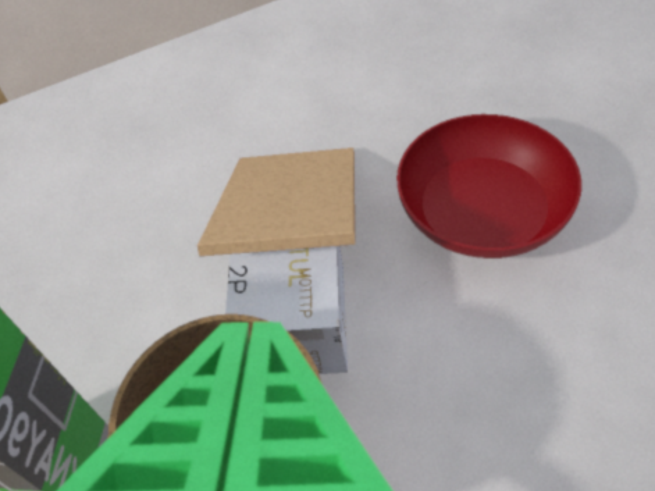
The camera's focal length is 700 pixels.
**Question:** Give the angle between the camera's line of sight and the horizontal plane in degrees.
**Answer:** 54

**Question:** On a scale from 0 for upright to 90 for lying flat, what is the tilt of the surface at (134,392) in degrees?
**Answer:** 0

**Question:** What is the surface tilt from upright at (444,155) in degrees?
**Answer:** 42

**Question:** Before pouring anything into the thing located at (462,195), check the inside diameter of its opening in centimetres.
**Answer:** 8.3

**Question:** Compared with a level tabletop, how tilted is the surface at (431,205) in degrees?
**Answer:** 0

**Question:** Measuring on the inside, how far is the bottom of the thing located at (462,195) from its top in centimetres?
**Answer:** 2.0

